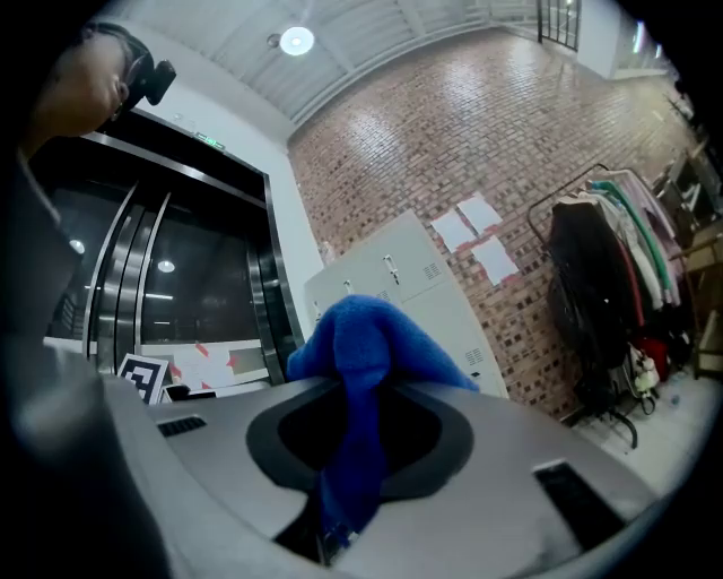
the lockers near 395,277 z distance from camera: 88 centimeters.
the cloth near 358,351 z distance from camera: 8 centimeters.
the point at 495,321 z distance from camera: 93 centimeters.
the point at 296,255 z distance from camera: 147 centimeters.
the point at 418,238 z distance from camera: 84 centimeters.
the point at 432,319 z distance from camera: 77 centimeters.
